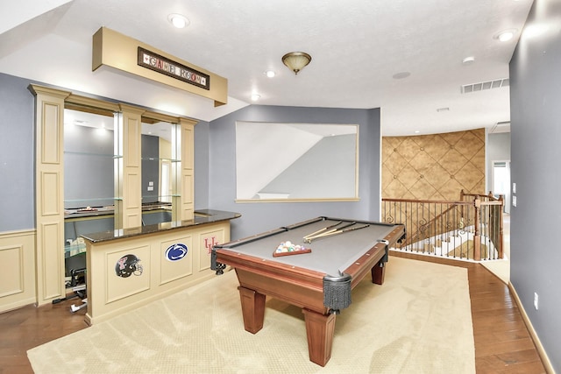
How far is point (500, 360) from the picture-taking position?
6.20ft

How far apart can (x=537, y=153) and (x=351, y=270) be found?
5.80ft

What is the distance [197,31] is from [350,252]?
7.68ft

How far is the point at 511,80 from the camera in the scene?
288 centimetres

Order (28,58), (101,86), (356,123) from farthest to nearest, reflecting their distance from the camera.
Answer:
1. (356,123)
2. (101,86)
3. (28,58)

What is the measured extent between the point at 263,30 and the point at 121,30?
122 cm

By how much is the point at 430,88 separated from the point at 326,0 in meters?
2.52

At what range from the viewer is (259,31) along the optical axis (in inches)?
91.6

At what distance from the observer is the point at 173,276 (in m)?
3.09

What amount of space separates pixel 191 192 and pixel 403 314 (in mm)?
3151

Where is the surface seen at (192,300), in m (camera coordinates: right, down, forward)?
(-0.97, 1.26, 2.87)

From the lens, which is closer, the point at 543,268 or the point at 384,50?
the point at 543,268

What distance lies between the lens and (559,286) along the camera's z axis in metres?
1.63

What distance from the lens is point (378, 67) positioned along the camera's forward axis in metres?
3.06

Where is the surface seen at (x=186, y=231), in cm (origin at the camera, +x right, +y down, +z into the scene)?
(-118, 56, 324)

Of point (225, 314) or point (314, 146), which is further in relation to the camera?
point (314, 146)

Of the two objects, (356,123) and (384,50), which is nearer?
(384,50)

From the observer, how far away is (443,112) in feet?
16.3

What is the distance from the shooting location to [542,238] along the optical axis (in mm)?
1957

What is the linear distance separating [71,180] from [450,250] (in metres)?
6.75

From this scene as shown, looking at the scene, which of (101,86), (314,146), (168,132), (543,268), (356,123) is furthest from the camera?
(314,146)

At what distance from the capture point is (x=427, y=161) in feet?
23.9

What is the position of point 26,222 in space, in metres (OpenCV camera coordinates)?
(-2.58, 0.36, 2.64)
